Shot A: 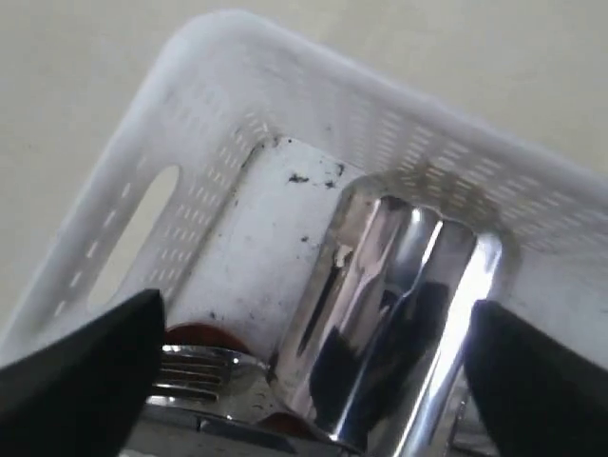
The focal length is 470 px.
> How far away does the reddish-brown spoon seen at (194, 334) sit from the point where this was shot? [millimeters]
Around 197 mm
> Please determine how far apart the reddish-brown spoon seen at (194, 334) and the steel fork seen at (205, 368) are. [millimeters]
Around 14 mm
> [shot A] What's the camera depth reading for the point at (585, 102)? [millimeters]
Around 205 mm
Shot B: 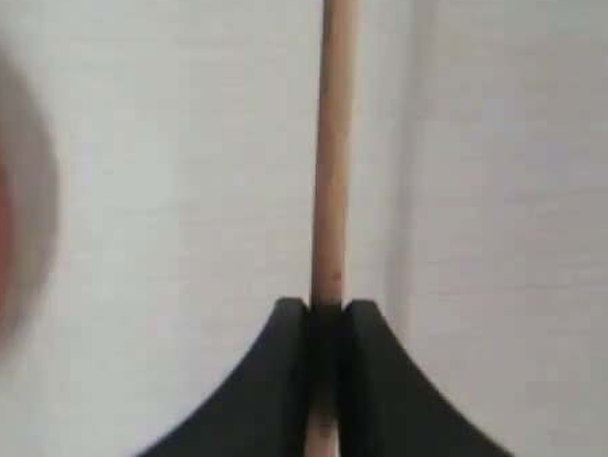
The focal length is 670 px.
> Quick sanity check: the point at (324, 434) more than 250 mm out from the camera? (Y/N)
N
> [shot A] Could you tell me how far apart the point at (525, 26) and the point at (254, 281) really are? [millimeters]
Around 166 mm
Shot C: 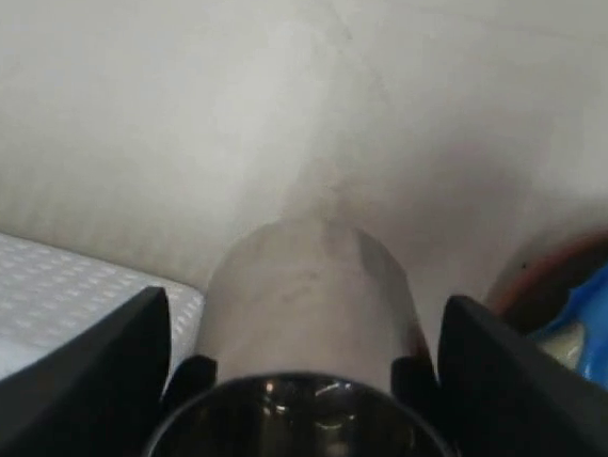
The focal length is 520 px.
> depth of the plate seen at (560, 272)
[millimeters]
Around 195 mm
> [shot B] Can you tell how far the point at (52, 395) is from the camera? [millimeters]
Around 201 mm
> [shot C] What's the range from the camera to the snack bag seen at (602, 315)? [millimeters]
Around 181 mm
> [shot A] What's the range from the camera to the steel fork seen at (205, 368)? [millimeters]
Around 192 mm
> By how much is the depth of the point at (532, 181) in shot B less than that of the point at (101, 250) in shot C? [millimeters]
31 mm
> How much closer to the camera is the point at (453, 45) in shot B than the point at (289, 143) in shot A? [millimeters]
35 mm
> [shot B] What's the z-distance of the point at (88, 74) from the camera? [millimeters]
Around 182 mm
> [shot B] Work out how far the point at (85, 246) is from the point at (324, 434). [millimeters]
Around 111 mm
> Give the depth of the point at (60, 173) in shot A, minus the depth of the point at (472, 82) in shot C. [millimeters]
31 mm
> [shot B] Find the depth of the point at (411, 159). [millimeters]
Around 187 mm
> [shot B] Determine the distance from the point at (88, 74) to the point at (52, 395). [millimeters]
Around 94 mm
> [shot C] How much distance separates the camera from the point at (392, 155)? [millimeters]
Around 203 mm
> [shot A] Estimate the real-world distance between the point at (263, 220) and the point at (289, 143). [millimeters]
Around 38 mm
